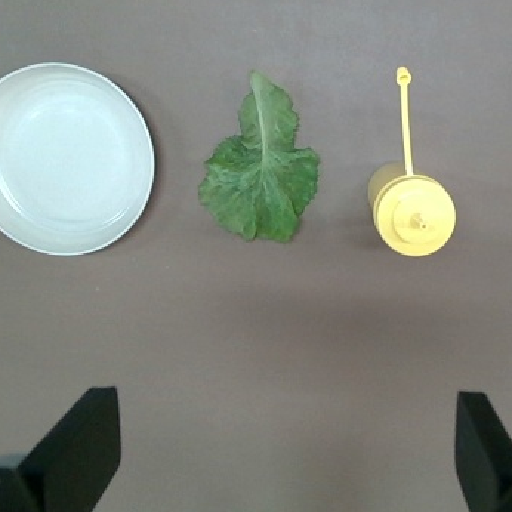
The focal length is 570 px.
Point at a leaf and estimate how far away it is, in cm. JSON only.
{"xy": [259, 184], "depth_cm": 59.9}
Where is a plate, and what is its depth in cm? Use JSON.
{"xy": [58, 144], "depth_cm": 60.2}
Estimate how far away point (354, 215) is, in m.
0.611
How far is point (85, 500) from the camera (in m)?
0.129
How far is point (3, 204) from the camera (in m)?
0.606
